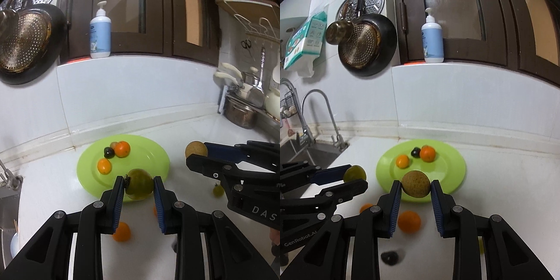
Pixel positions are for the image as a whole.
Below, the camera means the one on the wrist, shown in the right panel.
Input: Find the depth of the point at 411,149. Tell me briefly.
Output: Estimated at 385 millimetres.
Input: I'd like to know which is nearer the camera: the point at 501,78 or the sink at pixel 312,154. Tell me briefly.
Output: Going with the point at 501,78.
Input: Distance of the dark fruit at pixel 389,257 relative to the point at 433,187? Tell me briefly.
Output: Estimated: 145 millimetres.
